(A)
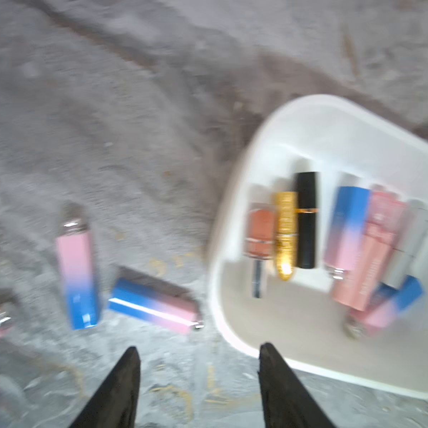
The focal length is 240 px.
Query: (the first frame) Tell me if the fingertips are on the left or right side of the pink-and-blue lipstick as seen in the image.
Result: Right
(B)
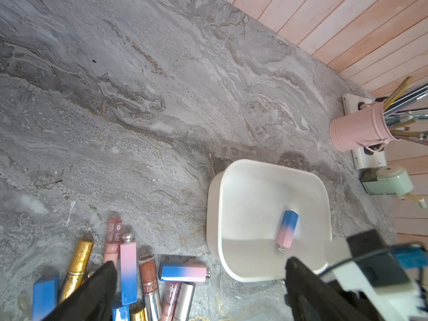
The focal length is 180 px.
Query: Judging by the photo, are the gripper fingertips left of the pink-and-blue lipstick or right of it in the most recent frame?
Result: Left
